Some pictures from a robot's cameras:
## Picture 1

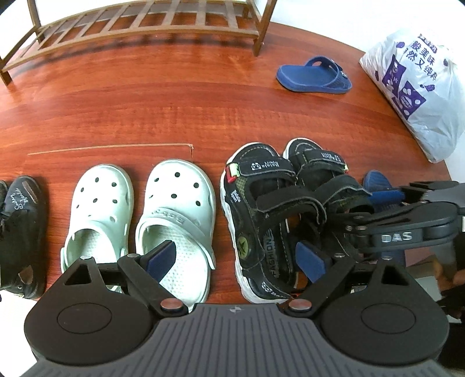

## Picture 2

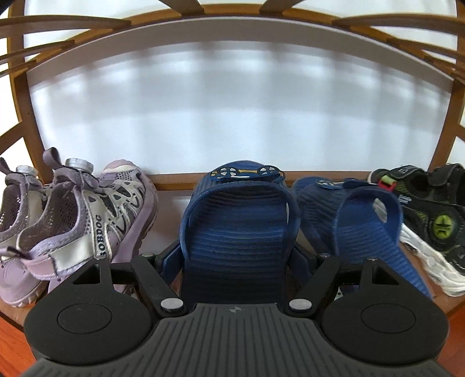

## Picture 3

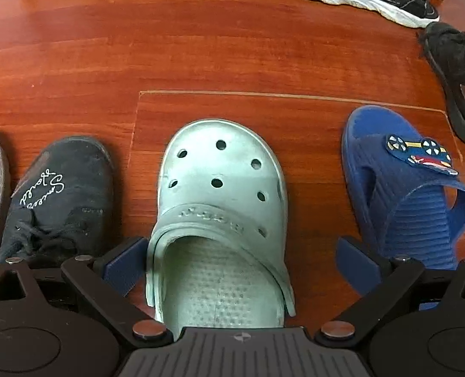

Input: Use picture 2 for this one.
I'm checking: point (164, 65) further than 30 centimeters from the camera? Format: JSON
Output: {"estimate": false}
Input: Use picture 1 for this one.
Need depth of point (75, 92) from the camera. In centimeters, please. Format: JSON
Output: {"estimate_cm": 29.1}
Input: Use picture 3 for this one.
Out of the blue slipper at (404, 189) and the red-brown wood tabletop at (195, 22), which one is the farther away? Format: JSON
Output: {"estimate": "red-brown wood tabletop"}
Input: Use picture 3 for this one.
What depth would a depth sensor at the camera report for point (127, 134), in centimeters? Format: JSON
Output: {"estimate_cm": 23.4}
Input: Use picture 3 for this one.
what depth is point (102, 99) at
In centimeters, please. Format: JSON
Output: {"estimate_cm": 24.5}
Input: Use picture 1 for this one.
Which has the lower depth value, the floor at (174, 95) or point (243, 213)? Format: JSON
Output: {"estimate": "point (243, 213)"}
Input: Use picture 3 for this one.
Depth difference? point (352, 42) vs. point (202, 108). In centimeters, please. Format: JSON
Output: {"estimate_cm": 4.8}
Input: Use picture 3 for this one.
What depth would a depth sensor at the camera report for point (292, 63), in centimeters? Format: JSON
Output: {"estimate_cm": 27.4}
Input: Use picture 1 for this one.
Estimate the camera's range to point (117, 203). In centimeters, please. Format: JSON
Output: {"estimate_cm": 20.5}
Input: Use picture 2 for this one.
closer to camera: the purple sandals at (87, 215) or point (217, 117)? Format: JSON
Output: {"estimate": "purple sandals at (87, 215)"}
